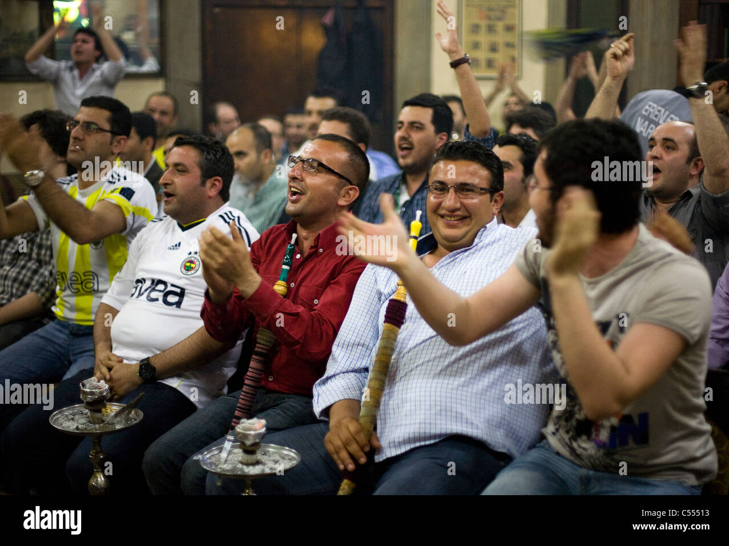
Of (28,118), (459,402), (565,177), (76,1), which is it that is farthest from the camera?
(76,1)

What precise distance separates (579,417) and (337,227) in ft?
3.25

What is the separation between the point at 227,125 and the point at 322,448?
3.98 meters

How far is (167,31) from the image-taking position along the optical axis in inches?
233

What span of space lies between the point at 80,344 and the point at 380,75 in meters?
3.97

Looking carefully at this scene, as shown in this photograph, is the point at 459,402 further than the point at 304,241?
No

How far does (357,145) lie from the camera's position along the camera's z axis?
238cm

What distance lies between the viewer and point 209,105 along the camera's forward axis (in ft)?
20.2

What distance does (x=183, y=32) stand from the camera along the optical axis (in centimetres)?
597

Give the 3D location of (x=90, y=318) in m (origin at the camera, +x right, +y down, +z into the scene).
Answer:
(-1.04, 0.17, 2.75)

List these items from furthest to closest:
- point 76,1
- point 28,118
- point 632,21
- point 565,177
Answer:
point 76,1
point 632,21
point 28,118
point 565,177

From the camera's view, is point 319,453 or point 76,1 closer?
point 319,453

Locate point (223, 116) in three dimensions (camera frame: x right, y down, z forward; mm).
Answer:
(-1064, -1187, 5456)

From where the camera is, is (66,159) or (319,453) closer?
(319,453)

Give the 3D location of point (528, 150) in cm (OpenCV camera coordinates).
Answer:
(63, -47, 277)

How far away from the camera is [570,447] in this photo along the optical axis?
5.02ft

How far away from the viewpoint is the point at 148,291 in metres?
2.41

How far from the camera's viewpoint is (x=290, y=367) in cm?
209

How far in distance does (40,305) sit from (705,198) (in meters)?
2.56

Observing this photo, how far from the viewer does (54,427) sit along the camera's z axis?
220 centimetres

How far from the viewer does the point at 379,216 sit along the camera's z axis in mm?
3119

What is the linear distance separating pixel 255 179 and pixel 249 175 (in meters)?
0.04

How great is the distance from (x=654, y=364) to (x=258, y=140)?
9.84 ft
